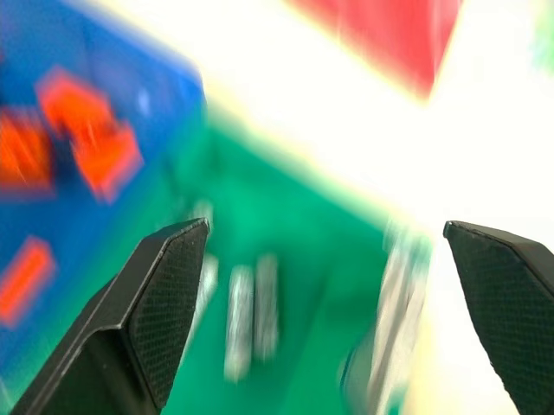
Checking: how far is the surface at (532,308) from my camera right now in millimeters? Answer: about 65 millimetres
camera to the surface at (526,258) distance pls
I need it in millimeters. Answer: about 69 millimetres
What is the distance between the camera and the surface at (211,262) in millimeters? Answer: about 191 millimetres
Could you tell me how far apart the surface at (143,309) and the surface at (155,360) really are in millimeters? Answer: about 11 millimetres
